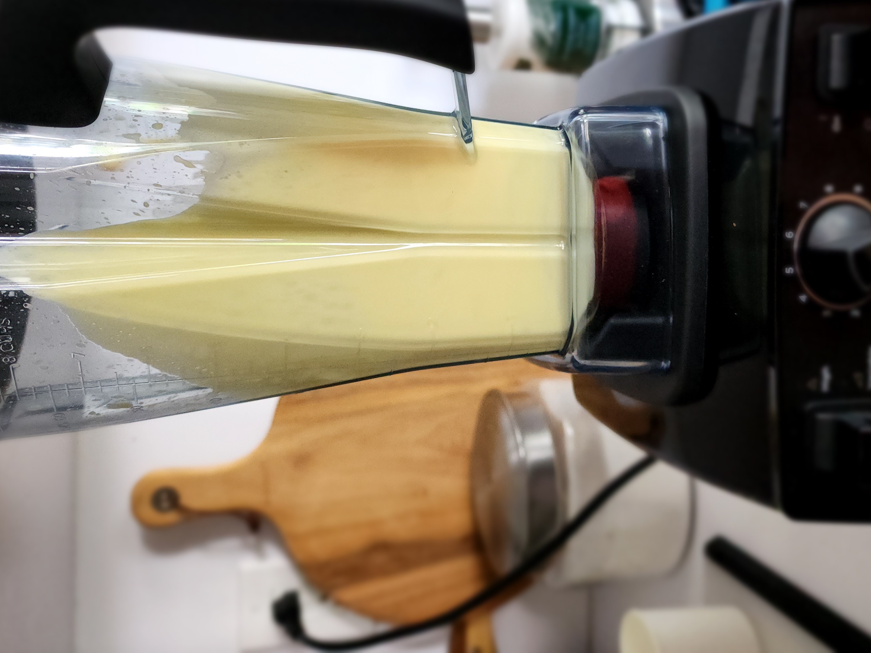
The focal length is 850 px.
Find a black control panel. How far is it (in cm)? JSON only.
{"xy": [847, 260], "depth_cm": 34.9}
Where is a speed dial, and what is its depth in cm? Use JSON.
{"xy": [843, 251], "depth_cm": 34.9}
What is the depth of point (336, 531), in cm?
58.0
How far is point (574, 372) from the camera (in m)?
0.308
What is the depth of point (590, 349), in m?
0.303
